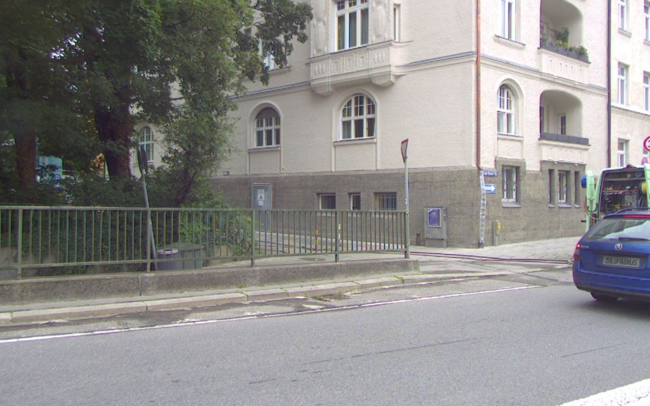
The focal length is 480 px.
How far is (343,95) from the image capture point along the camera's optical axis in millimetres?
20953

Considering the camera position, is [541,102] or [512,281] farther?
[541,102]

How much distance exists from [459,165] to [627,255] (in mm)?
11405

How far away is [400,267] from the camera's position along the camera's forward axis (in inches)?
406

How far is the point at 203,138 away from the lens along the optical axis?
13.6 meters

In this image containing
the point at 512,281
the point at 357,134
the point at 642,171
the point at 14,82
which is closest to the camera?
the point at 512,281

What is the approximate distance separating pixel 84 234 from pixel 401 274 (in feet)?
27.6

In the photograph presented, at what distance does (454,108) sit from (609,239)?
38.9ft

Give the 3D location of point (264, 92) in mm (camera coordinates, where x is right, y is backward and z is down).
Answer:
(-2917, -23005, -5105)

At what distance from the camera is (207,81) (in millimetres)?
11190

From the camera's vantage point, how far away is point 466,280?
9649 millimetres

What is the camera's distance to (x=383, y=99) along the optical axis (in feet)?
64.5

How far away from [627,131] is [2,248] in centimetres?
2747

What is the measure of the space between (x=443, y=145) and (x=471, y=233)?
3190mm

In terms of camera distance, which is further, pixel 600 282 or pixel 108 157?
pixel 108 157

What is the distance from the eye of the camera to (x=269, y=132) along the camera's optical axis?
23158mm

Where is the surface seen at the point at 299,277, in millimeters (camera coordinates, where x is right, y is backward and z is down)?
(-489, -8871, 1298)

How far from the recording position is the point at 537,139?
2045 centimetres

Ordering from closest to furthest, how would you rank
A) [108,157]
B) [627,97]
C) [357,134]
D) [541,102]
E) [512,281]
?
[512,281], [108,157], [357,134], [541,102], [627,97]

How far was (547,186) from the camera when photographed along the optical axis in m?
21.3

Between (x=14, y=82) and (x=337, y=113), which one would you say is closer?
(x=14, y=82)

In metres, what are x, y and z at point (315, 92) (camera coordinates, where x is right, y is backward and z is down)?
(-0.44, -21.45, -4.72)

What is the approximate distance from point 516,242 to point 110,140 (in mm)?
14091
